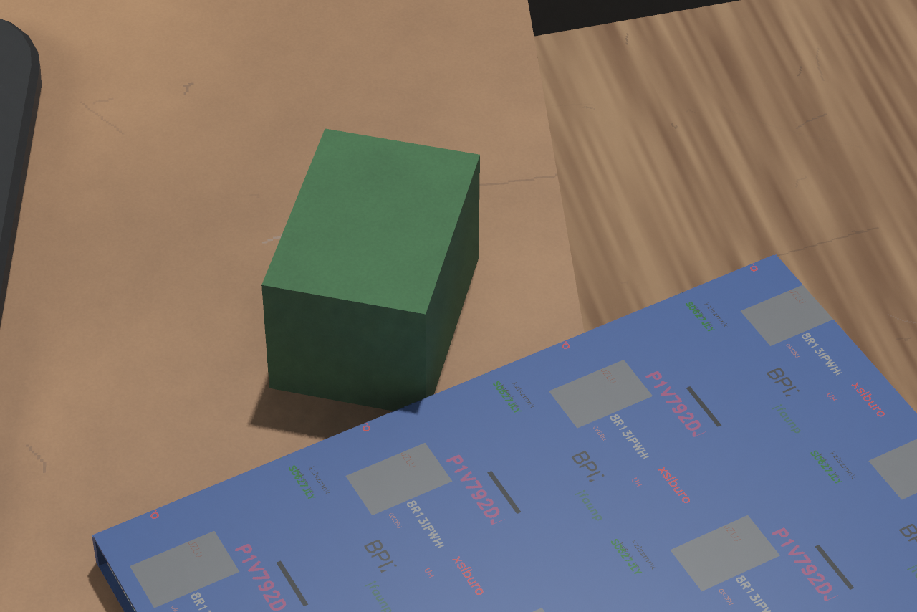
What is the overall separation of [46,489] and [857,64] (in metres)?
0.270

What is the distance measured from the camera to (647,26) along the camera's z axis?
765 mm

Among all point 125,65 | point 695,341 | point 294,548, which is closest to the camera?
point 294,548

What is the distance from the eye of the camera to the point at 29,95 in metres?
0.729

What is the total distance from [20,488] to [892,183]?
0.834ft

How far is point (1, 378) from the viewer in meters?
0.669

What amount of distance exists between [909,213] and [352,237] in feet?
0.534

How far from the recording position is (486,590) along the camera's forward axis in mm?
608

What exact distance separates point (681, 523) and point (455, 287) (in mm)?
92

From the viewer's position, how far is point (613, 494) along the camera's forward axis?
628mm

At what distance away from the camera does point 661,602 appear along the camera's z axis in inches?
23.86

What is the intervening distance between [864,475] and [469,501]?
3.81 inches

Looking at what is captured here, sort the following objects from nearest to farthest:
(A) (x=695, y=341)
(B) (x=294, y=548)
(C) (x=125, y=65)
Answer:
(B) (x=294, y=548) < (A) (x=695, y=341) < (C) (x=125, y=65)

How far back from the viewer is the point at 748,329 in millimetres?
666

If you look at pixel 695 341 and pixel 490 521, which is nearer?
pixel 490 521

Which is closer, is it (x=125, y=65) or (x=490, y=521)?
(x=490, y=521)

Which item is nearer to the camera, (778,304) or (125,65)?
(778,304)

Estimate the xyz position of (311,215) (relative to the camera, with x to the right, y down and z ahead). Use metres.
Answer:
(-0.037, -0.023, 0.655)

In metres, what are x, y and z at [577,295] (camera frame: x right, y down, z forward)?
(0.032, -0.003, 0.690)

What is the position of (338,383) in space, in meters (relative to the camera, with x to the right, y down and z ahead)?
(-0.031, 0.020, 0.659)

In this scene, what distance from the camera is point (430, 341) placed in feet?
2.122

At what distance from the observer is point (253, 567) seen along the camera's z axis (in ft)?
2.010

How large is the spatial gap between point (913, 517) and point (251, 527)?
0.521 ft
